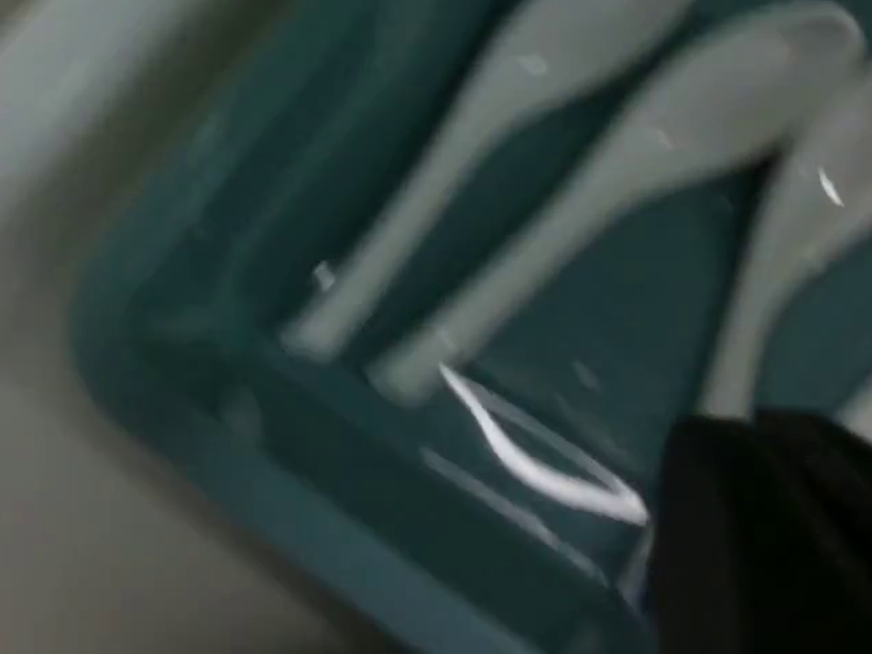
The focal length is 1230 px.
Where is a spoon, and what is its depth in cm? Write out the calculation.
Location: (756, 75)
Opposite edges: (372, 381), (843, 9)
Span in pixels = sqrt((843 - 372)**2 + (381 - 9)**2) = 600 px
Physical span ~ 16.9 cm
Depth = focal length * physical span / span in pixels = 1230 * 16.9 / 600 = 34.6 cm
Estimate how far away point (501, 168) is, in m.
0.371
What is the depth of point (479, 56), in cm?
37.5
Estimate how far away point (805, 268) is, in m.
0.347
